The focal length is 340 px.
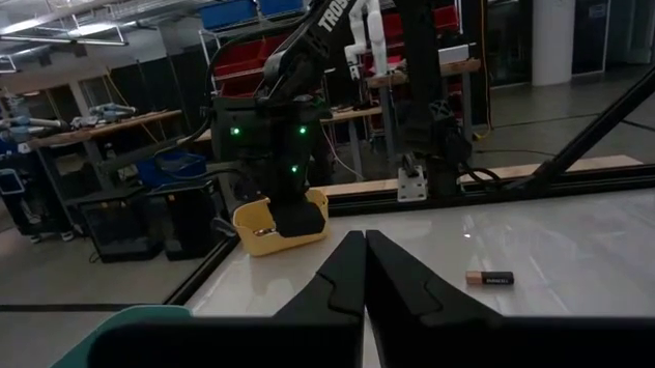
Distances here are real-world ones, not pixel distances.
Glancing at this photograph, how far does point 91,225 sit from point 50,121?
4.700 ft

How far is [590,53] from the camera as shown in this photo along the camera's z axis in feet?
15.85

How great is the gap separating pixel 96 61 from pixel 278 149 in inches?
208.60

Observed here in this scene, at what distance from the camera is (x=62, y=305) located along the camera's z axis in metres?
2.18

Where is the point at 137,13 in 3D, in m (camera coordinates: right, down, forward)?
(-2.486, -2.220, 4.386)

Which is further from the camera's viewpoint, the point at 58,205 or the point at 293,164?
the point at 58,205

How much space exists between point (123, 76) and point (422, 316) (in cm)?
531.9

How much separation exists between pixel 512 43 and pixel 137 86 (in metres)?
5.29

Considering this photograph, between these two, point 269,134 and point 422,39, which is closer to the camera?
point 269,134

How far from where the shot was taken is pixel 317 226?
443 mm

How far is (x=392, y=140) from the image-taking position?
9.825 ft

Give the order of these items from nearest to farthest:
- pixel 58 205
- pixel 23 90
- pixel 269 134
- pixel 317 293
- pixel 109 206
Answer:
1. pixel 317 293
2. pixel 269 134
3. pixel 109 206
4. pixel 58 205
5. pixel 23 90

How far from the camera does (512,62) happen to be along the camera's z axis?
4.95m

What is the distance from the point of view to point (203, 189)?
237.5cm

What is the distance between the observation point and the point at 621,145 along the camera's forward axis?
2.73 m

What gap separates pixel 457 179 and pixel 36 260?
12.378 ft

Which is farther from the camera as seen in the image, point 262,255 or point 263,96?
point 262,255

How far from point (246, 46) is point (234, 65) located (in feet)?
0.81

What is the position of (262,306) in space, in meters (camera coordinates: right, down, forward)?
(-0.081, 0.153, 0.416)

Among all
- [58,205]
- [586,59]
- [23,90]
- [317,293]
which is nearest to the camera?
[317,293]

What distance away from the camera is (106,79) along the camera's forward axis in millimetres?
4500

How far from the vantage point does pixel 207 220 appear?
2.42 metres

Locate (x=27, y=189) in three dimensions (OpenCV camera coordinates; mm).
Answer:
(-2941, 52, 3279)
